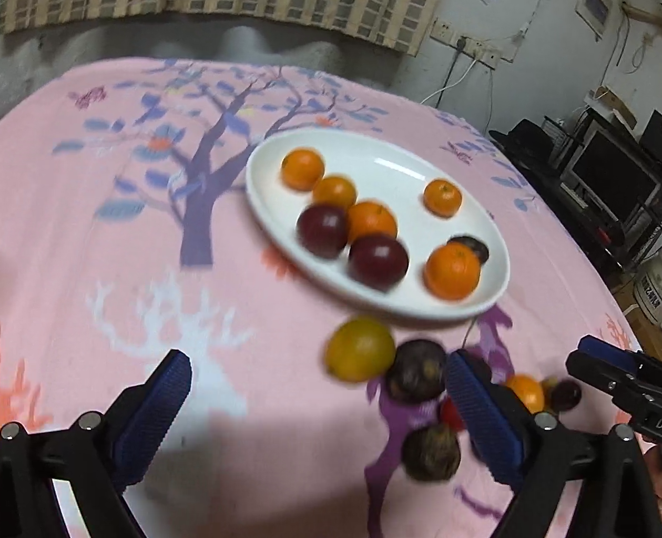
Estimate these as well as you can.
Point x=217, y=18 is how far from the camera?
~0.728 meters
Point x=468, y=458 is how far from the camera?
~0.171 meters
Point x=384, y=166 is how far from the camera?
~0.368 meters
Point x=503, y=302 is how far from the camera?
~0.277 meters
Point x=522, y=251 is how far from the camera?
~0.358 meters
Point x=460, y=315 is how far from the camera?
~0.205 meters
